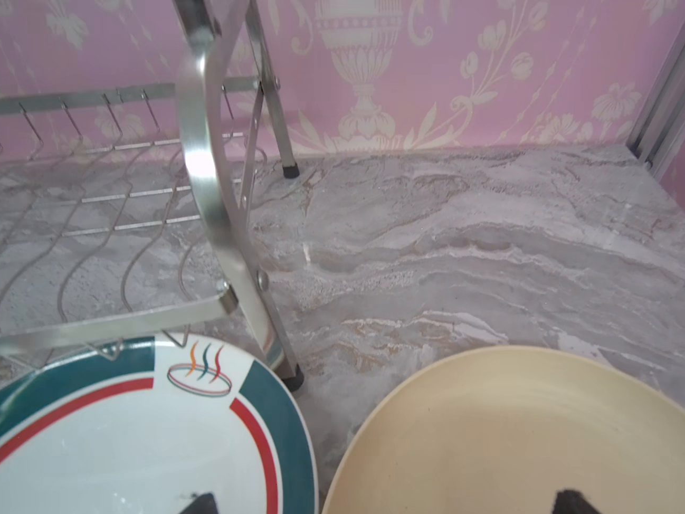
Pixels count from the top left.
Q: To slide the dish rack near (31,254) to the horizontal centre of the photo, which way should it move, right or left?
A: right
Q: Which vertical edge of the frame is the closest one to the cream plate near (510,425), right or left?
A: right
